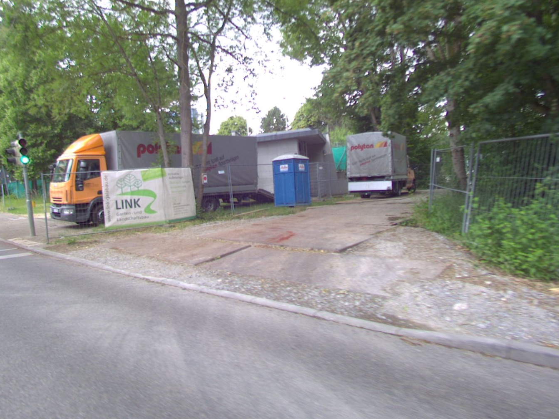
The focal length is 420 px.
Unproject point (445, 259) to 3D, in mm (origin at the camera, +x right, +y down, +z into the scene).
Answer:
(2486, 725, 6607)

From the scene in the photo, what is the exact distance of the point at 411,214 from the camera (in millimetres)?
10812

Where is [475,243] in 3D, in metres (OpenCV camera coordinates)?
(3.49, 0.59, 7.91)

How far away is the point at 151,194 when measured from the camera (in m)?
12.6

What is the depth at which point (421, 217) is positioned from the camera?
10.9 meters

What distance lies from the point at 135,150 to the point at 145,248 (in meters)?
7.23

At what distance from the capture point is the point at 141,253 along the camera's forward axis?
29.0 ft

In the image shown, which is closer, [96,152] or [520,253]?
[520,253]

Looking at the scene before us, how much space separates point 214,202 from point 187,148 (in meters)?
4.60

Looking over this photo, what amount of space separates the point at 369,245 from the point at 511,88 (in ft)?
11.2

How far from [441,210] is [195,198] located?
782 cm

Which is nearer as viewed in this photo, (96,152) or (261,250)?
(261,250)

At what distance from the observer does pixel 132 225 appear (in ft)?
40.8

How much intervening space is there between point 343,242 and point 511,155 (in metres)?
5.93

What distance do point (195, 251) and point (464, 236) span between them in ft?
17.5

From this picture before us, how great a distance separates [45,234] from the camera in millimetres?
13147

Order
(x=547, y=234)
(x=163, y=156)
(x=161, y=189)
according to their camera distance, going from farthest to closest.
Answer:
(x=163, y=156) → (x=161, y=189) → (x=547, y=234)

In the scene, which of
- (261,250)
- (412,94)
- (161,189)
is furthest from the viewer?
(161,189)

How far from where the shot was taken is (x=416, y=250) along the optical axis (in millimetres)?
7359

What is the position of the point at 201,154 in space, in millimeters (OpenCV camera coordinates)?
(-2879, -1982, 15041)

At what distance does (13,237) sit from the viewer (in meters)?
13.2

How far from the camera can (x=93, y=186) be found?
14482mm

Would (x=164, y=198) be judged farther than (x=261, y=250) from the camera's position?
Yes
